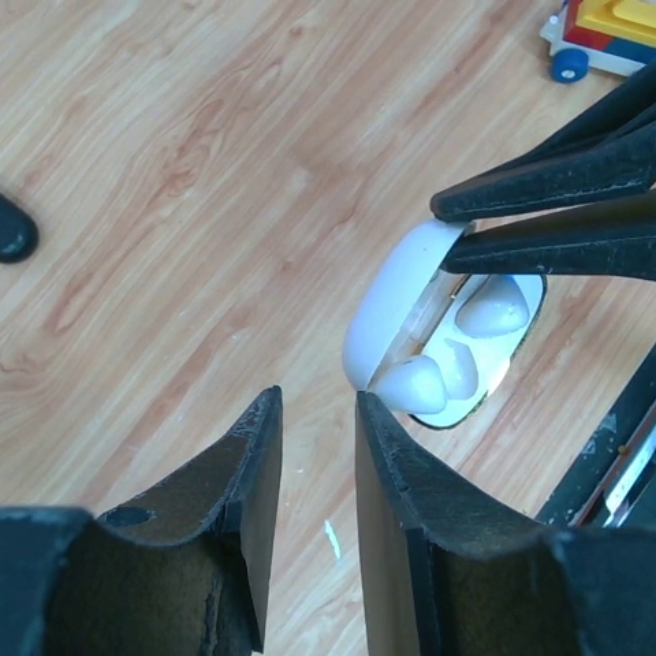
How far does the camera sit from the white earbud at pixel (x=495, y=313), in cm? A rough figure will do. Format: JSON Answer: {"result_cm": 15}
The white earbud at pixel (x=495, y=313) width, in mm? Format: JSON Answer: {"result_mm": 16}
